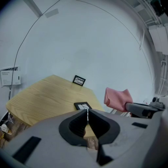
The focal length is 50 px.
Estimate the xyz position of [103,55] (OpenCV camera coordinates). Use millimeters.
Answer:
(258, -389, 591)

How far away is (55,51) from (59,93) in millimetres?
529

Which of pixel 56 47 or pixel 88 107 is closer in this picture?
pixel 88 107

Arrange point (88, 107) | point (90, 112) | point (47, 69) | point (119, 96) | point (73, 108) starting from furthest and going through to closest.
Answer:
1. point (47, 69)
2. point (88, 107)
3. point (73, 108)
4. point (119, 96)
5. point (90, 112)

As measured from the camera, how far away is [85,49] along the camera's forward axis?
546mm

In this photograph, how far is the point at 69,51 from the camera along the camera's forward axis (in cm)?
53.2

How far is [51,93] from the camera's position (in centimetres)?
29.8

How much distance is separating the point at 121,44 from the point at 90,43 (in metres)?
0.514

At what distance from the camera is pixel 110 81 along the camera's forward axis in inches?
29.07

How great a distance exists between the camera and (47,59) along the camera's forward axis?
1.714 ft

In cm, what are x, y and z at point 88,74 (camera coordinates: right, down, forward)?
(6.4, -12.3, 66.2)

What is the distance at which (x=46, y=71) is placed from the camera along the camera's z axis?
1.888 feet

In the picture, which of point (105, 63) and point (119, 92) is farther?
point (105, 63)

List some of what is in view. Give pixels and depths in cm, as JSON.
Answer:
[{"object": "pink cloth", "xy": [117, 98], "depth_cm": 15.2}]

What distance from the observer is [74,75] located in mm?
642

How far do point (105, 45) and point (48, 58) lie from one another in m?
0.776

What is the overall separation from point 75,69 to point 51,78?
298 mm

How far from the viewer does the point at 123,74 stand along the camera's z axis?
732 mm
